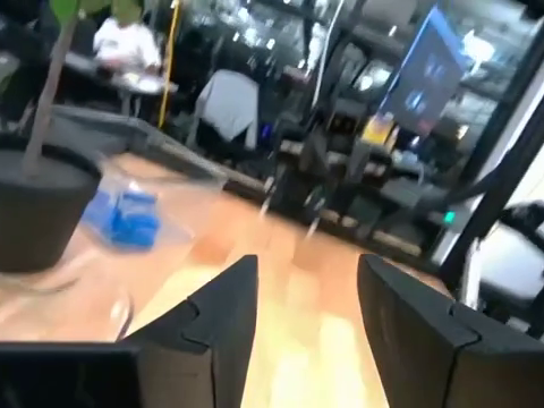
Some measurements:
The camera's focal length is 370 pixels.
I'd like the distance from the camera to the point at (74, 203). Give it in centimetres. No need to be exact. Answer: 33
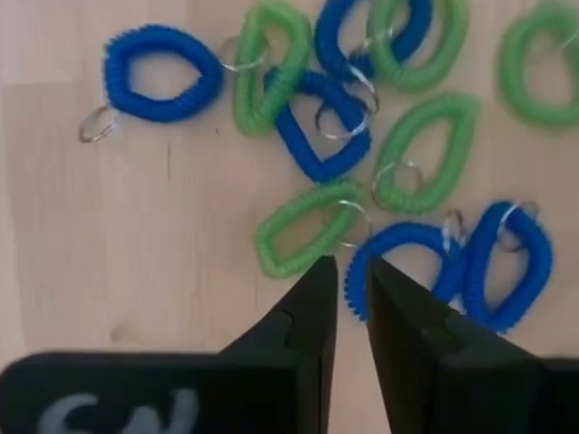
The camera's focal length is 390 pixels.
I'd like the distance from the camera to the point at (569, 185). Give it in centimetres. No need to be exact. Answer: 18
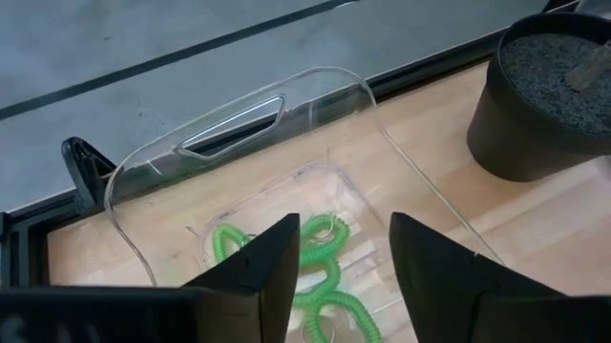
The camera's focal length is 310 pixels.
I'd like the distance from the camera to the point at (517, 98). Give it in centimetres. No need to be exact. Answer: 21
